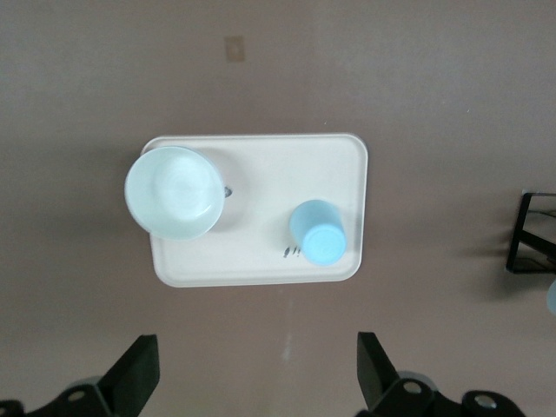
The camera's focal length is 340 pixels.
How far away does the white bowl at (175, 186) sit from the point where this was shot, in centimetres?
around 44.5 centimetres
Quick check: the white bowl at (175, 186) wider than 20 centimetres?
no
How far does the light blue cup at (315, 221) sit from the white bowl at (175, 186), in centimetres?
around 19.1 centimetres
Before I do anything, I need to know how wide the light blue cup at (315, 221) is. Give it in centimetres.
around 6.3 centimetres
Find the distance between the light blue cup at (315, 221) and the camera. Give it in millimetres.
around 422 millimetres
